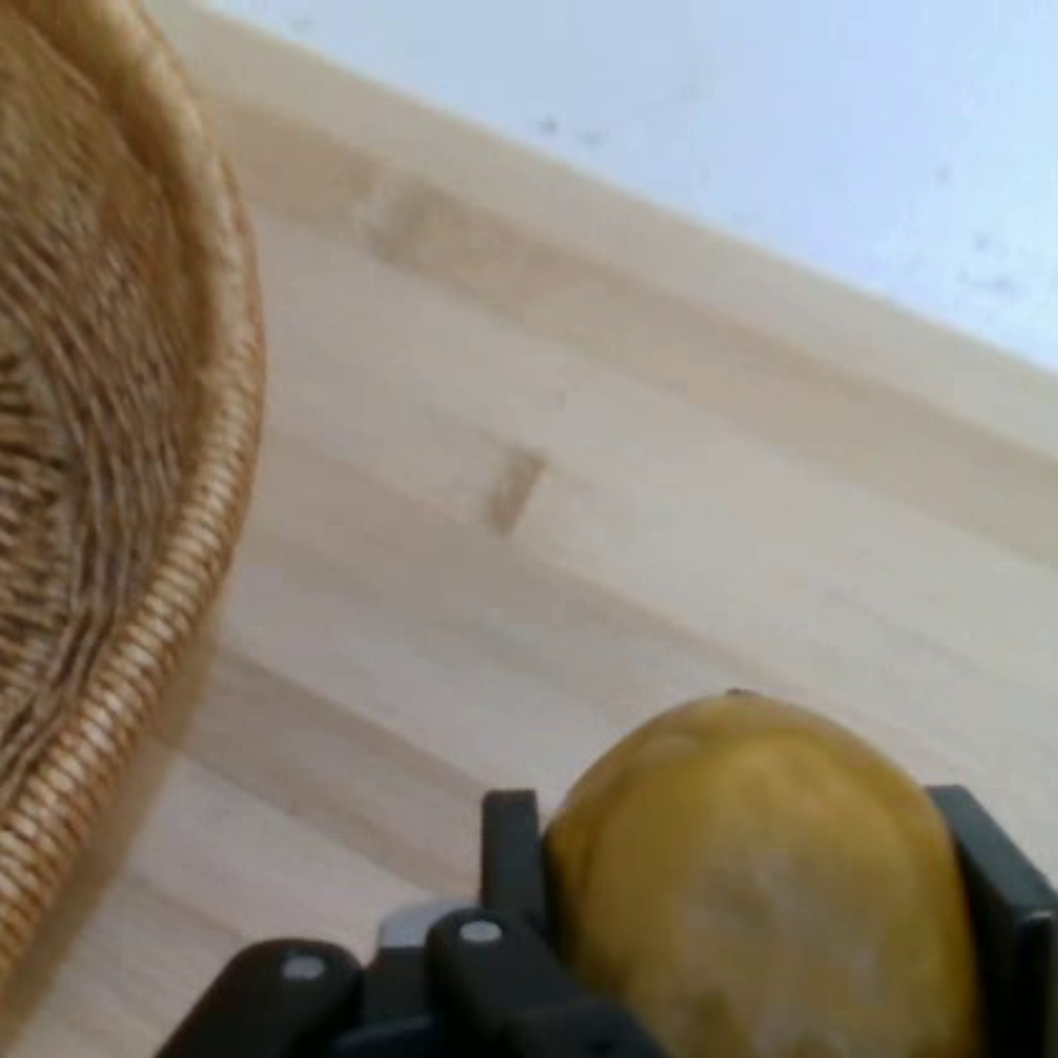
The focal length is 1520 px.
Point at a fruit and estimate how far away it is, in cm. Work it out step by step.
Pixel: (756, 877)
Opposite edges: (555, 915), (964, 889)
Size in the image = sqrt((964 - 555)^2 + (915 - 889)^2) = 410 px
Real size: about 4.1 cm
Depth = focal length * real size / size in the image = 1520 * 4.1 / 410 = 15.2 cm
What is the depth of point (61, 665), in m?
0.298
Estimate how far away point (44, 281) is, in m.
0.328
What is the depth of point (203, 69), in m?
0.368
